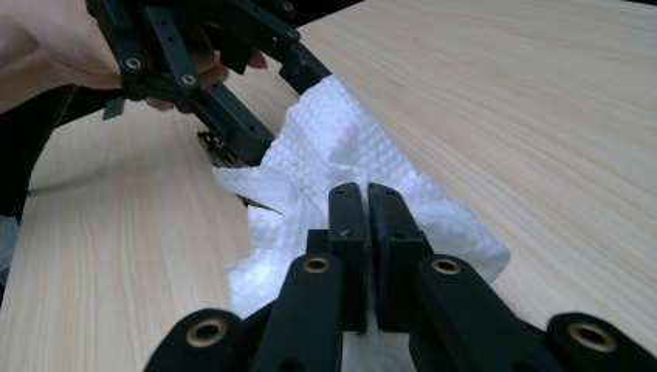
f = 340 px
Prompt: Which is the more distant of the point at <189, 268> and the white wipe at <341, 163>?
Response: The point at <189, 268>.

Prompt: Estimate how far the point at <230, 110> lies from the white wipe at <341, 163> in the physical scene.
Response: 62 millimeters.

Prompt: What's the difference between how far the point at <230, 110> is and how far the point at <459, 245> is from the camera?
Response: 52 millimeters.

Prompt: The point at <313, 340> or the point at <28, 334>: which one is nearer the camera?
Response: The point at <313, 340>.

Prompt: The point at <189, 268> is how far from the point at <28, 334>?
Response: 100 millimeters.

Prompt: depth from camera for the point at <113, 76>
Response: 209 millimeters.

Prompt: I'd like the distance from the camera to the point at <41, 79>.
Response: 213 millimeters.

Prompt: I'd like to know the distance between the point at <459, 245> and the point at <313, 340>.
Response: 63 millimeters.

